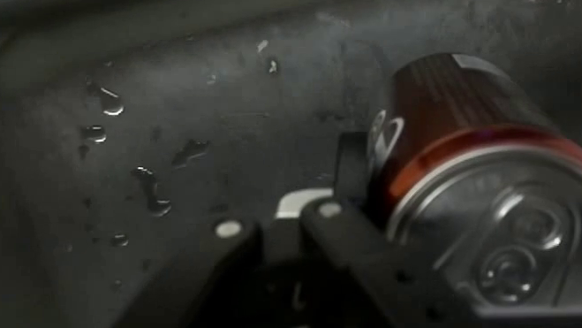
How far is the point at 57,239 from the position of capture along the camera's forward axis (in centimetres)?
39.2

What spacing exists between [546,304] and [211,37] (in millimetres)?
248

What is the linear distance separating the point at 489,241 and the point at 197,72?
24.9 centimetres

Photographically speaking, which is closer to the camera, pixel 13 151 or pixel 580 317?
pixel 580 317

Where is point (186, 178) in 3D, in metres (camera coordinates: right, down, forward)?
(-0.059, 0.007, 0.381)

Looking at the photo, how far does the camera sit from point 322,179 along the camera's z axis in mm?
374

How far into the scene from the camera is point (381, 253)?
10.4 centimetres

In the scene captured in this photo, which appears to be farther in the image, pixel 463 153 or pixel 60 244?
pixel 60 244

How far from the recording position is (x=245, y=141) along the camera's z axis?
37.0 cm

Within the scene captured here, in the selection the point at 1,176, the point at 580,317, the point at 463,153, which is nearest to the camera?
the point at 580,317

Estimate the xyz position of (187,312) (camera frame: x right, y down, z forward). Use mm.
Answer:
(-15, 21, 99)

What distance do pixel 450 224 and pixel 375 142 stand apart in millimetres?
41

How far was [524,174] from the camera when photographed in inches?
5.16

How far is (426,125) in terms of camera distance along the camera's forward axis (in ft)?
0.49

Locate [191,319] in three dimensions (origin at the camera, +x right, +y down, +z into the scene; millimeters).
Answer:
(-14, 22, 98)

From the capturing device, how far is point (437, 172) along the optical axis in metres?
0.13

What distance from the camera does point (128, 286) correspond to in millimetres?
408

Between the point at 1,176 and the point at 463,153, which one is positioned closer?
the point at 463,153

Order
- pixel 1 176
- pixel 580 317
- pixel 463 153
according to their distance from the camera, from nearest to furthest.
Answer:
pixel 580 317 → pixel 463 153 → pixel 1 176

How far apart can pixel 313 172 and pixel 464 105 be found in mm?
222

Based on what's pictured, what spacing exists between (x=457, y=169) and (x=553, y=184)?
2.0cm

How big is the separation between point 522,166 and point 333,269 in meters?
0.05

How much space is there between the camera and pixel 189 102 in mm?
363
